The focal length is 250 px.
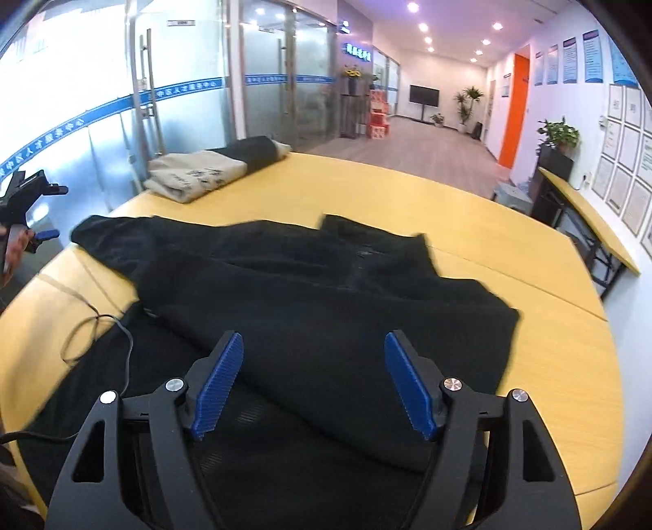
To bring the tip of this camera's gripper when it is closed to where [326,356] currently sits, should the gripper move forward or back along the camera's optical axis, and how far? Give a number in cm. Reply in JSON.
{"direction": "forward", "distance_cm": 13.7}

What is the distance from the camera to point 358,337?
0.928ft

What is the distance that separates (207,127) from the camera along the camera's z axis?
1924mm

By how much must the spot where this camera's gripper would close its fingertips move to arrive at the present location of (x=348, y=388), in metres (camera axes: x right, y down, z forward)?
(0.034, 0.084, 0.109)

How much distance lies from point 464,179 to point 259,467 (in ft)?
11.43

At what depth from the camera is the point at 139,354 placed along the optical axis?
10.33 inches

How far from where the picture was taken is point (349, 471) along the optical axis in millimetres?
174

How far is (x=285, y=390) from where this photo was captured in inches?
9.29

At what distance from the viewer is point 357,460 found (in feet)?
0.60

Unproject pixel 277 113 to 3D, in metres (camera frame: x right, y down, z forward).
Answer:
(-0.442, -1.877, 2.596)

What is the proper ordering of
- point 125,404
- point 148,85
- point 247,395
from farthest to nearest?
point 148,85, point 247,395, point 125,404

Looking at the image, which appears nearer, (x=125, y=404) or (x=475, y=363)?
(x=125, y=404)

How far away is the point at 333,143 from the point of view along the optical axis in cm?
355.7

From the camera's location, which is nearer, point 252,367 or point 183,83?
point 252,367

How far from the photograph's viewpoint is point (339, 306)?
1.041ft

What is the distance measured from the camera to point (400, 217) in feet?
1.77

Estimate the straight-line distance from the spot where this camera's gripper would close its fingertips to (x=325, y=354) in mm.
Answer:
150

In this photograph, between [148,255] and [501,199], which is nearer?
[148,255]

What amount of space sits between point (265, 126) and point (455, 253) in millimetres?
2776

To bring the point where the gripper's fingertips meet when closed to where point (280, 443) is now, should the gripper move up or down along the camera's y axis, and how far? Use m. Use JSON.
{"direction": "down", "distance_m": 0.126}

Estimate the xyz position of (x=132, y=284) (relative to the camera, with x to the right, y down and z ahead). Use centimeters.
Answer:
(-35.2, 2.8, 39.8)

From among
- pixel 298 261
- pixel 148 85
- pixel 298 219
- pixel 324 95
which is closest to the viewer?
pixel 298 261

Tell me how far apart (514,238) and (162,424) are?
714 mm

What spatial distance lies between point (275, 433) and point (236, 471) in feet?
0.18

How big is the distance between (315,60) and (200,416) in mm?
3968

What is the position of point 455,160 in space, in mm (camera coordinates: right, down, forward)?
(2217, -1733, 3259)

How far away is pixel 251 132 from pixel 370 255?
2.62m
